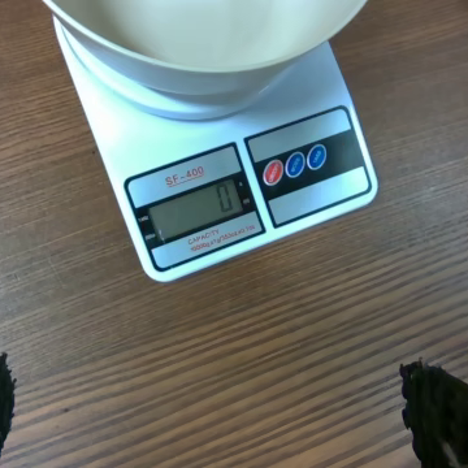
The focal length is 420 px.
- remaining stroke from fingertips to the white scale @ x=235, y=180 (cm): 16.2
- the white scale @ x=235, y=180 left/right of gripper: right
